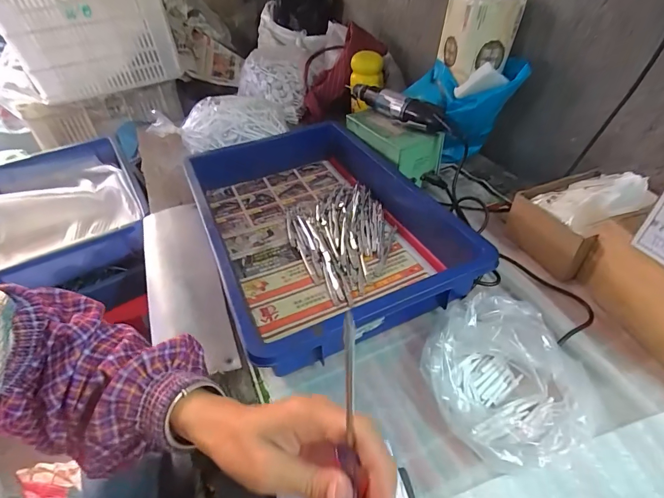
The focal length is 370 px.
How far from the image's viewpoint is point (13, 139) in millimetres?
1452

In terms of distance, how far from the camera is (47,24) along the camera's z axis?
921 millimetres

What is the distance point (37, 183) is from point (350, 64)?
2.492ft

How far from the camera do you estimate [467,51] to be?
0.591 metres

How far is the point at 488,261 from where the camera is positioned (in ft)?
1.329

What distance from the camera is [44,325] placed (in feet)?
1.002

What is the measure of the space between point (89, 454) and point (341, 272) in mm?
314

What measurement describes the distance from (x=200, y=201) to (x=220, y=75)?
3.685 ft

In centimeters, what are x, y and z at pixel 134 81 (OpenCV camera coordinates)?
(-58.0, -49.3, 108.0)

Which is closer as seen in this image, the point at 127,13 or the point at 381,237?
the point at 381,237

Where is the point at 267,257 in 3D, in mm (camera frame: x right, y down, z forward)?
(-92, 12, 523)

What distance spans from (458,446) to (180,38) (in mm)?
1517

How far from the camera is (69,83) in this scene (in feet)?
3.322

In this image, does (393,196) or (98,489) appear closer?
(98,489)

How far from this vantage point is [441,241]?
507 millimetres

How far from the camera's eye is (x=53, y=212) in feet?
2.437

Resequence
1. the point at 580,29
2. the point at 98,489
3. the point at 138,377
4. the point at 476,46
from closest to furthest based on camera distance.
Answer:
the point at 138,377 → the point at 98,489 → the point at 580,29 → the point at 476,46

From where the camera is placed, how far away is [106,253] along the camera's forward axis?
0.643 meters

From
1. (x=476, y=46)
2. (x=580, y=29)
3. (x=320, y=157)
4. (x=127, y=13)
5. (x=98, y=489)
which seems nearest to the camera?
(x=98, y=489)

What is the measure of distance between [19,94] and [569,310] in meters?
1.404

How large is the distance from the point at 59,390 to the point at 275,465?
20.6 cm

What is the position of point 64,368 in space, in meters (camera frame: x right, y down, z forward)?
(-0.219, 0.098, 0.301)

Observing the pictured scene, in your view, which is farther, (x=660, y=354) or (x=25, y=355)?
(x=660, y=354)
